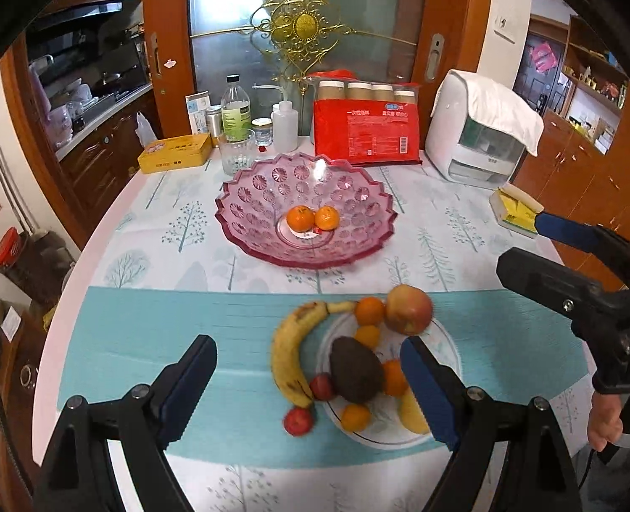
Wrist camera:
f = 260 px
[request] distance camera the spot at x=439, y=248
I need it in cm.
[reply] 44.0 cm.
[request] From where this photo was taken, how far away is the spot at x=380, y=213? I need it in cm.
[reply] 39.9 cm.
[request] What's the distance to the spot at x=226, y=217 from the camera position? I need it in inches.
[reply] 14.1 in.
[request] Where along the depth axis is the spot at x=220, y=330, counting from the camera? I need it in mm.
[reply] 311 mm.
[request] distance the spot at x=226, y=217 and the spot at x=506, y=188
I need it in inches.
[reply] 24.4 in.
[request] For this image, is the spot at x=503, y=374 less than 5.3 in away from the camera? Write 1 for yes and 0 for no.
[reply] 0
